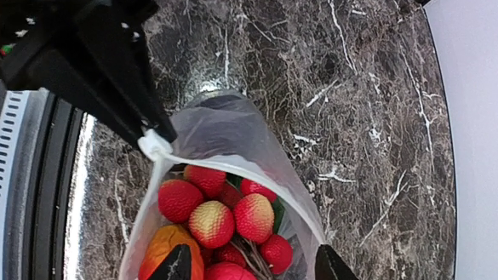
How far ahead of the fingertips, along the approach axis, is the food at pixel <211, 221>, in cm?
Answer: The food at pixel <211, 221>: 8.4 centimetres.
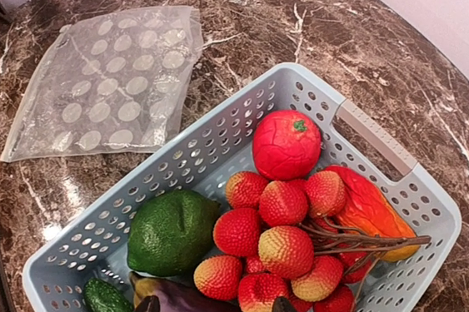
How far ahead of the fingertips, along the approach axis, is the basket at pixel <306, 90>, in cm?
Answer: The basket at pixel <306, 90>: 18.0 centimetres.
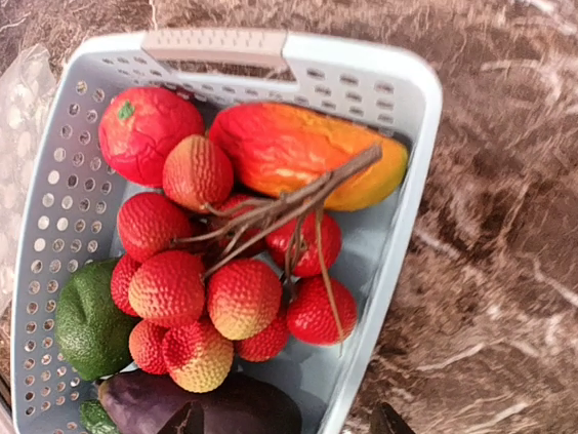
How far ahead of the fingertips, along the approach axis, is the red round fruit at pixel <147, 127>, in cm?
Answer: The red round fruit at pixel <147, 127>: 12.4 centimetres.
